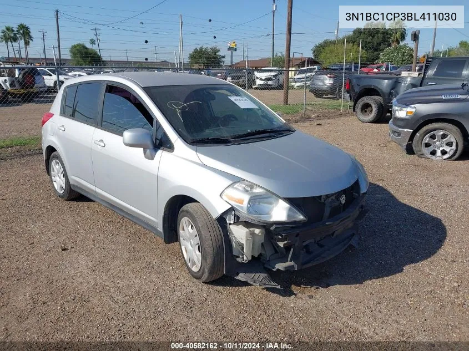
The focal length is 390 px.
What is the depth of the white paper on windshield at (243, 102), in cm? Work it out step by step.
Opposite edges: (228, 96), (258, 107)
Real size ≈ 36.7 cm
Size in pixels = sqrt((258 - 228)^2 + (107 - 96)^2) = 32 px
Depth = focal length * real size / size in pixels = 390 * 36.7 / 32 = 447.3 cm
